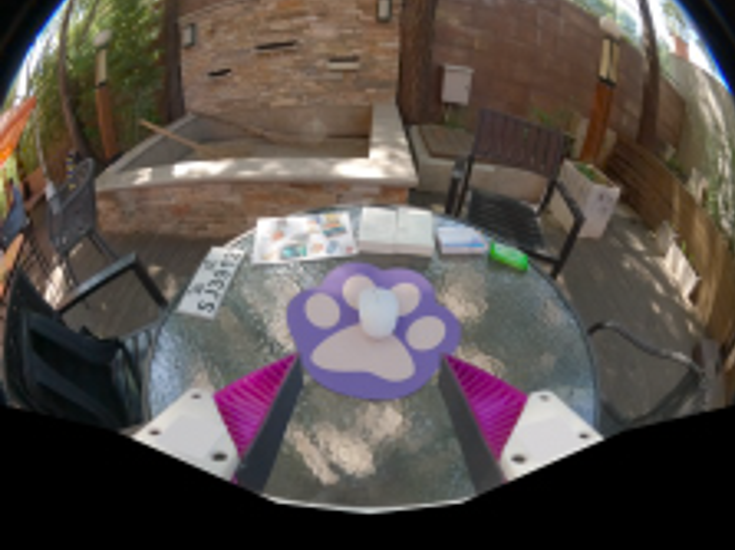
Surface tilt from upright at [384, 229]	89 deg
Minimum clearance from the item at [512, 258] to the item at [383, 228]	12.3 centimetres
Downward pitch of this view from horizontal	47 deg
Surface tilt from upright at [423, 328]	87 deg
